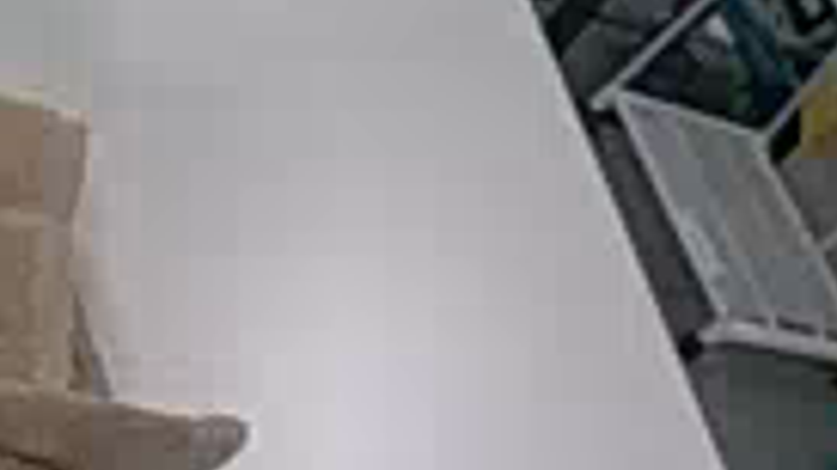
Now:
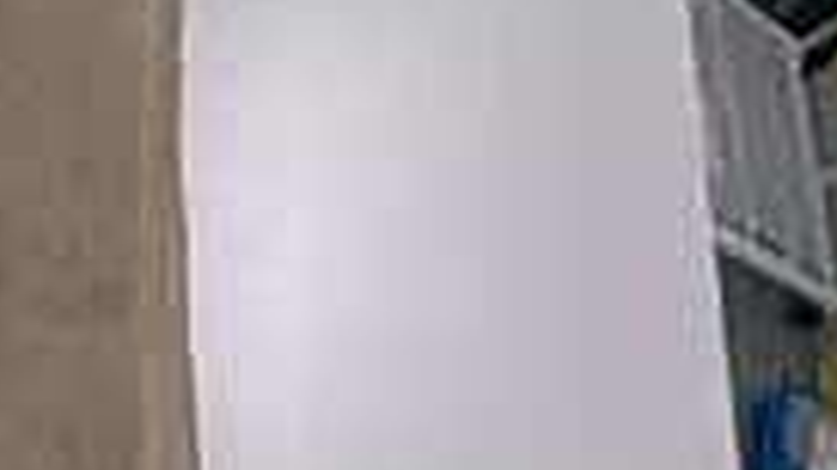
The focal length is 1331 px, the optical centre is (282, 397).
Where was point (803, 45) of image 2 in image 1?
[764, 136]
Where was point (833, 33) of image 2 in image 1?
[789, 118]
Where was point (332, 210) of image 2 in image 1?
[356, 438]
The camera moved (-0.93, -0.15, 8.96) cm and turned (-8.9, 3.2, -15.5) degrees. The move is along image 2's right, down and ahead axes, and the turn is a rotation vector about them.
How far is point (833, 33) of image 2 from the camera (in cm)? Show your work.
Same point in image 1: (789, 118)
Lens distortion: small
Corrected for the turn = (789, 118) rotated by (8.9, -3.2, 15.5) degrees = (808, 46)
Shift in x = 808 - 833 = -25 px
Pixels from centre = 808 - 282 = 526 px
Depth = (focal length * move right - pixels from centre * move ahead) / shift = (1331 * (-0.93) - 526 * 8.96) / (-25) = (-1237.83 - 4712.96) / (-25) = -5950.79 / (-25) = 238.0 cm
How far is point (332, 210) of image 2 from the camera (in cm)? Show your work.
Same point in image 1: (356, 438)
Lens distortion: small
Corrected for the turn = (356, 438) rotated by (8.9, -3.2, 15.5) degrees = (297, 241)
Shift in x = 297 - 332 = -35 px
Pixels from centre = 297 - 282 = 15 px
Depth = (focal length * move right - pixels from centre * move ahead) / shift = (1331 * (-0.93) - 15 * 8.96) / (-35) = (-1237.83 - 134.4) / (-35) = -1372.23 / (-35) = 39.2 cm
